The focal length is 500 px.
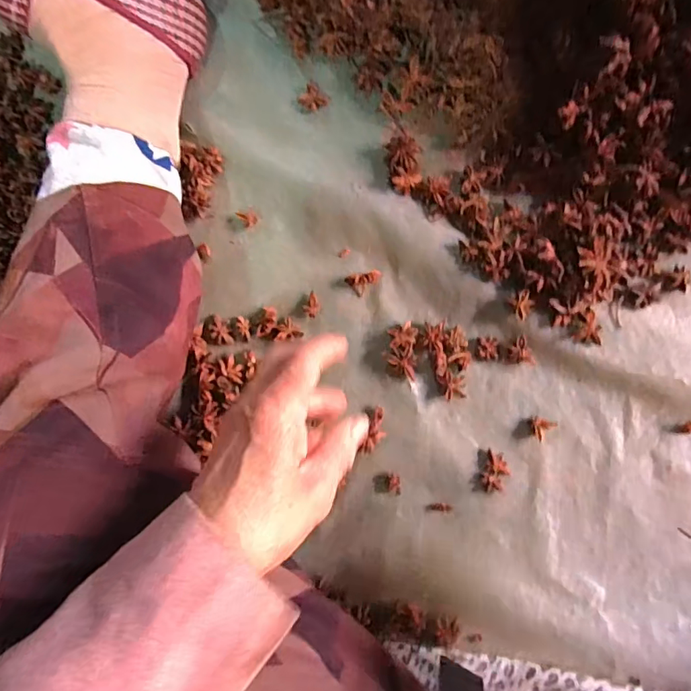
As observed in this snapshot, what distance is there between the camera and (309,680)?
306mm

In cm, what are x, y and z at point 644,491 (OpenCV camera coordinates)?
(22.6, 11.1, 38.2)

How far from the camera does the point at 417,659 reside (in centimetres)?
39.9

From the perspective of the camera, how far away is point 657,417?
0.379 m

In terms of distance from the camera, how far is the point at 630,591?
383 millimetres

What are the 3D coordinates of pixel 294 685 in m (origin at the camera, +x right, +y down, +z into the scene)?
(-0.031, 0.203, 0.302)

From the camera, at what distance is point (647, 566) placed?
15.06 inches

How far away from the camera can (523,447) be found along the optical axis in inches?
15.48

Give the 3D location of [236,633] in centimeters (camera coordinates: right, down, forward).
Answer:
(-5.0, 13.4, 23.4)

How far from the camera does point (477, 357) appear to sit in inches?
15.75

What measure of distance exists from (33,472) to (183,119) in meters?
0.305

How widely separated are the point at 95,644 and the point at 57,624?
3.0 centimetres

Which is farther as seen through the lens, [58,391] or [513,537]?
[513,537]

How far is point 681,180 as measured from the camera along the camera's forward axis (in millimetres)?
362

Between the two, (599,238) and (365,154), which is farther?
(365,154)

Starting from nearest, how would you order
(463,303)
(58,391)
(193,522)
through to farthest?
(193,522) → (58,391) → (463,303)

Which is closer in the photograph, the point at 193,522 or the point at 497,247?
the point at 193,522

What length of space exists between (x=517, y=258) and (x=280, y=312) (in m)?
0.190

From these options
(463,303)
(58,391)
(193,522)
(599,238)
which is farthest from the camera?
(463,303)

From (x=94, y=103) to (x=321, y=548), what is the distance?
37.9 centimetres

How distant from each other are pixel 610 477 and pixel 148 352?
0.349m

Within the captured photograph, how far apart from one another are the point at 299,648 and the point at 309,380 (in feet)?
0.570

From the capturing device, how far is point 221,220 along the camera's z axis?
0.436 m
